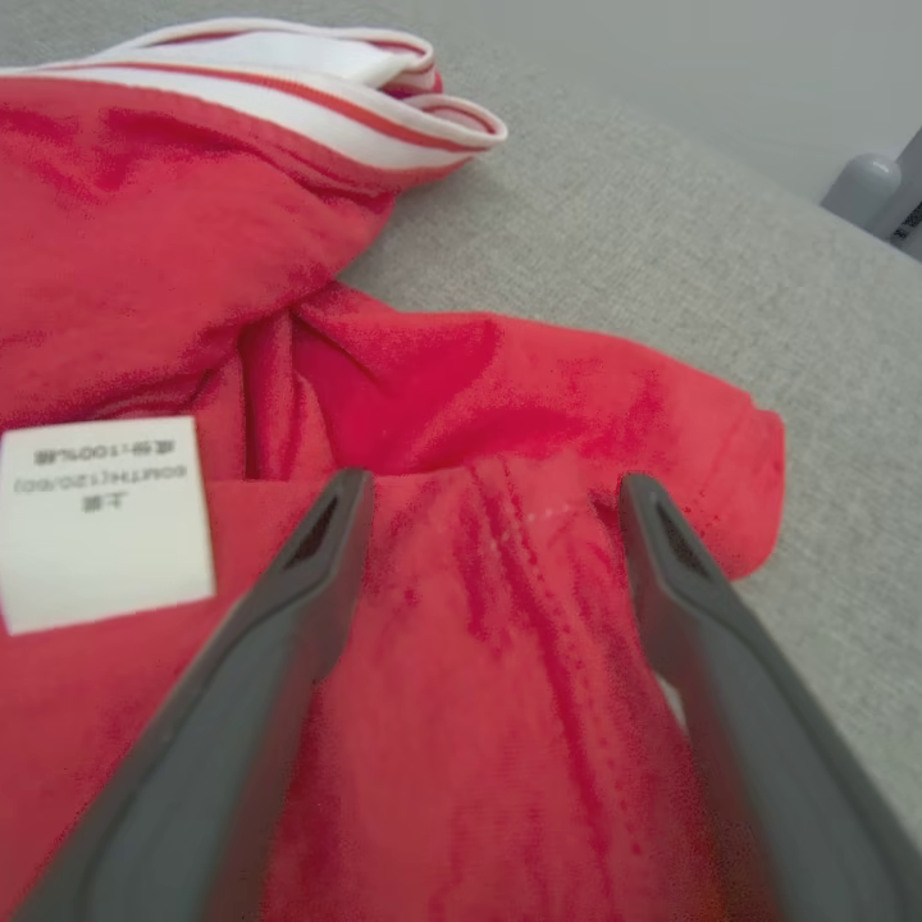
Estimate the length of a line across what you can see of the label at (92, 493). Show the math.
Physical span ~ 2.8 cm
Endpoints: (83, 423), (109, 617)
Span in the image = sqrt((109 - 83)**2 + (617 - 423)**2) = 196 px
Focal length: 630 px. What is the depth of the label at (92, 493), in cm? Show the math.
Depth = focal length * physical span / span in the image = 630 * 2.8 / 196 = 9.0 cm
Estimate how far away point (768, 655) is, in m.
0.071
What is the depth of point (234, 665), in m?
0.070
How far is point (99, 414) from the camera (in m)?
0.094
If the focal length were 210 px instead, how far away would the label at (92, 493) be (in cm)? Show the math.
Depth = focal length * physical span / span in the image = 210 * 2.8 / 196 = 3.0 cm
